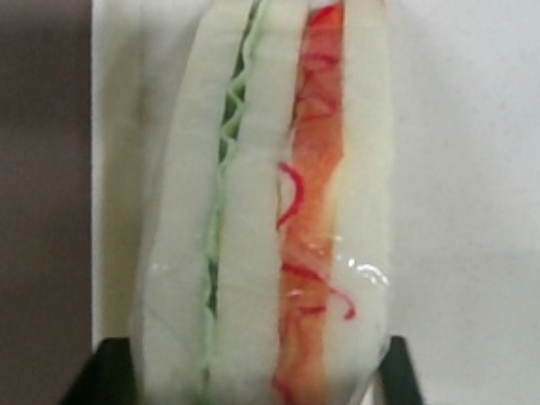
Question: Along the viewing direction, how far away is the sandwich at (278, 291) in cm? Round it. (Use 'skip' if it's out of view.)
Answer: 14

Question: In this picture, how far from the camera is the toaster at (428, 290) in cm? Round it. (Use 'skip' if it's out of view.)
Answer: skip

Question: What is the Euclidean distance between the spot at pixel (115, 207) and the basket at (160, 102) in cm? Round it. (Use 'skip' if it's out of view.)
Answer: skip

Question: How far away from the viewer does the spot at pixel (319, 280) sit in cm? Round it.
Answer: 14

